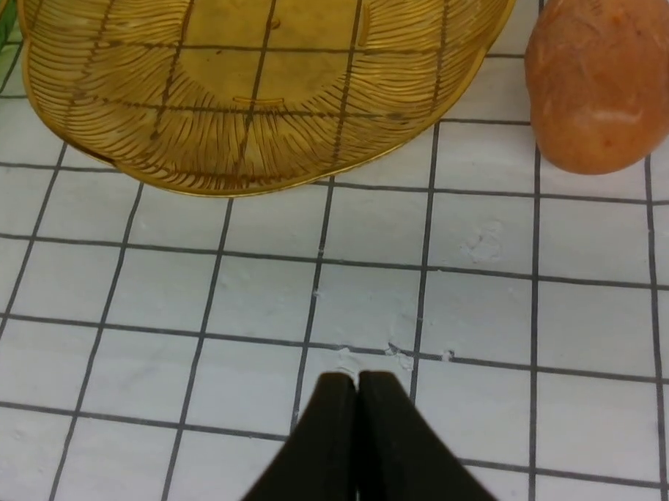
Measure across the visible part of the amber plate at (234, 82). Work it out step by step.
Physical size ≈ 21.3 cm
Edges: (25, 85), (468, 85)
Apparent size = 468 - 25 = 443 px
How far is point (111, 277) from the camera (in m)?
0.320
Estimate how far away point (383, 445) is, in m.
0.089
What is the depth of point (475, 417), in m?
0.274
